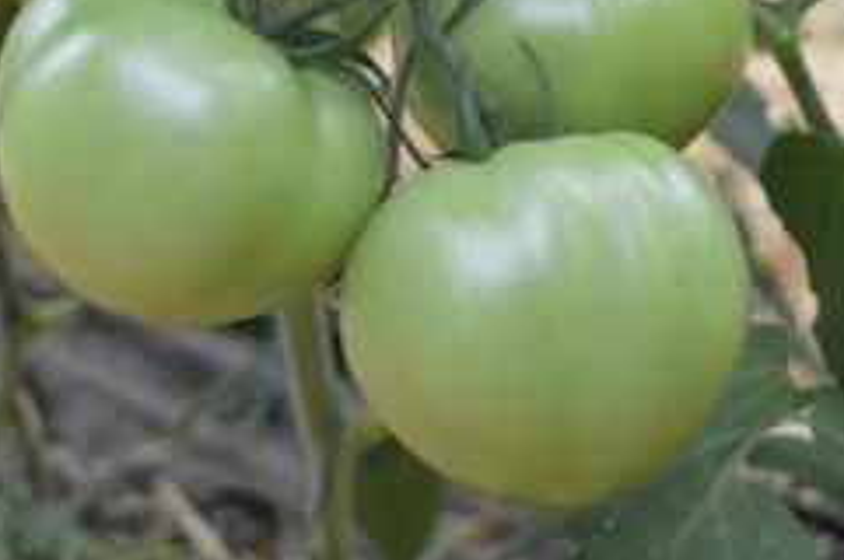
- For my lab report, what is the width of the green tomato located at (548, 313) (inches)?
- 2.7 in
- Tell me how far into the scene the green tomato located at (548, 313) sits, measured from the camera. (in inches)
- 21.9 in
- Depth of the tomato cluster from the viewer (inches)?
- 23.2 in
